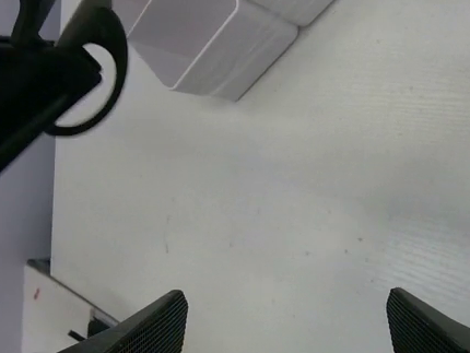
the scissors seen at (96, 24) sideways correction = Left 66 millimetres.
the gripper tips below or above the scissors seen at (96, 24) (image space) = Below.
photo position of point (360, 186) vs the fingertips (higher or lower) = Higher.
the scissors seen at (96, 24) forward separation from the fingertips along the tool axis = 68 millimetres.
